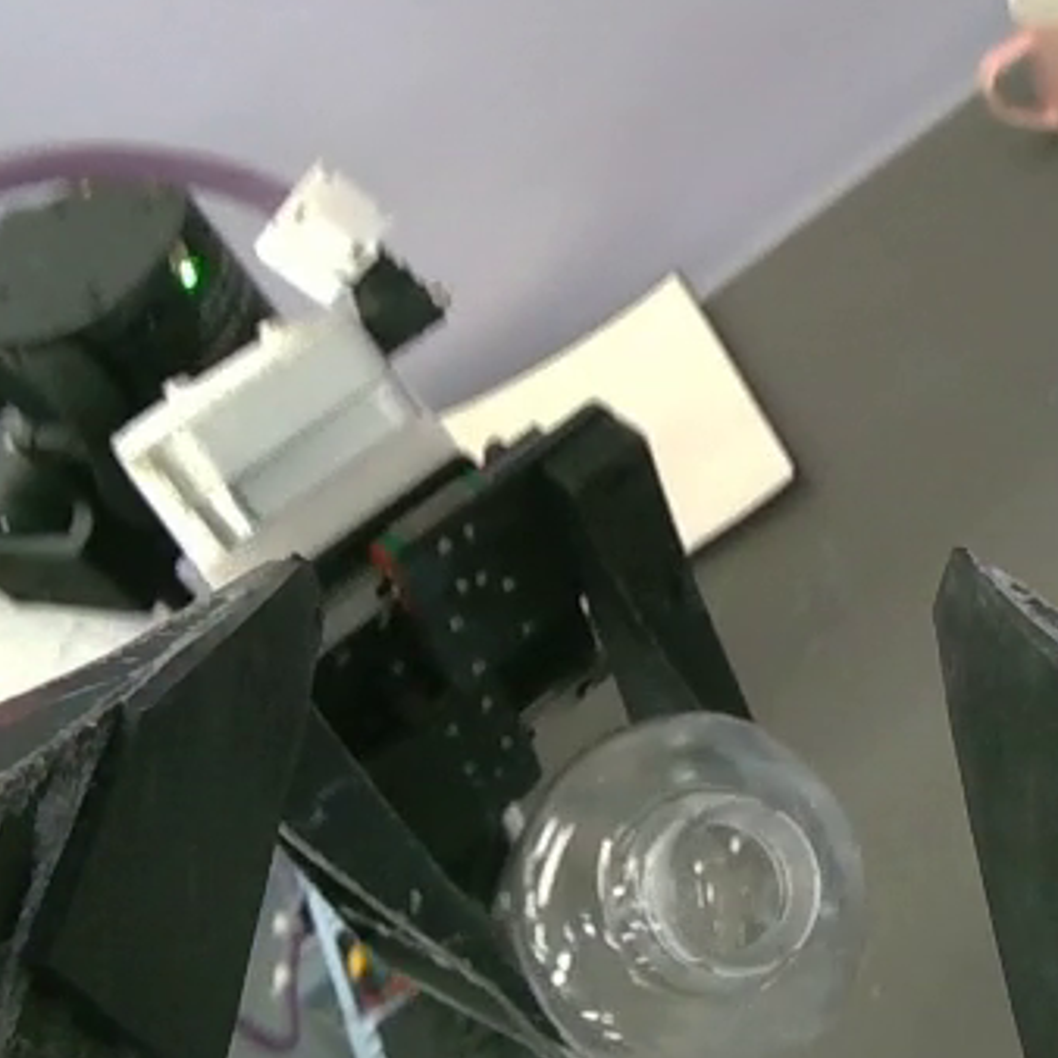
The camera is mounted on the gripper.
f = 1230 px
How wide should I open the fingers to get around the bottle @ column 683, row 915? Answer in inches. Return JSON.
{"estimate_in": 2.5}
